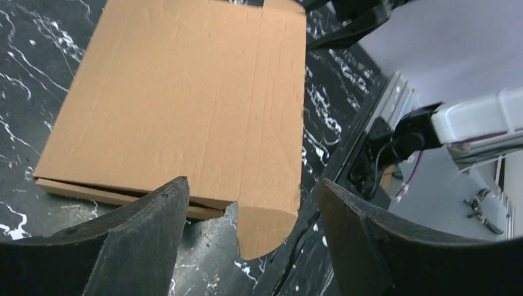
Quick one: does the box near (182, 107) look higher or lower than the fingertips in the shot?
higher

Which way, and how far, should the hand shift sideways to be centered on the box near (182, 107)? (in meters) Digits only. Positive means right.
-0.075

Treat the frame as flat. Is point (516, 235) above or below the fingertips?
below

